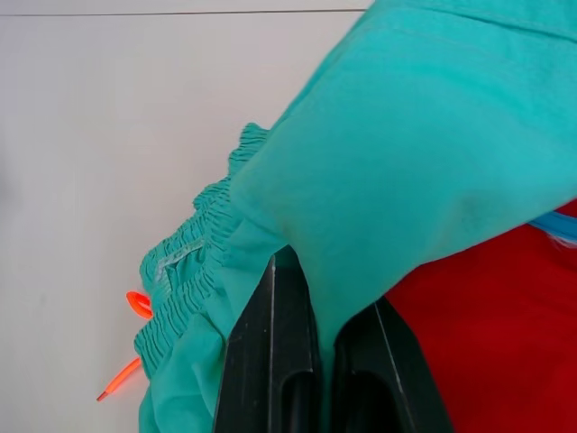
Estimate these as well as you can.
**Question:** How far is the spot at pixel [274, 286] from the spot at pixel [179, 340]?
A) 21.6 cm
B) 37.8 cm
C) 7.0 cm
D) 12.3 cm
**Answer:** C)

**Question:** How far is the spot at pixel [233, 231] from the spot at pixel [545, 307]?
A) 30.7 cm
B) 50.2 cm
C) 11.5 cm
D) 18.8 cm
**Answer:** C)

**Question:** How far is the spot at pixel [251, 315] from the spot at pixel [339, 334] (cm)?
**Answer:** 1.6 cm

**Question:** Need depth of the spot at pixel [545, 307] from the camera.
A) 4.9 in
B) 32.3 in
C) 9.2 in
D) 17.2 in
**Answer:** A)

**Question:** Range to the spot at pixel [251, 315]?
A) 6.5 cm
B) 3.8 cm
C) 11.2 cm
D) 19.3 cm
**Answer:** A)

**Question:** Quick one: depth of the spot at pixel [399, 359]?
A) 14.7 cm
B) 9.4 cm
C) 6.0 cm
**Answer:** C)

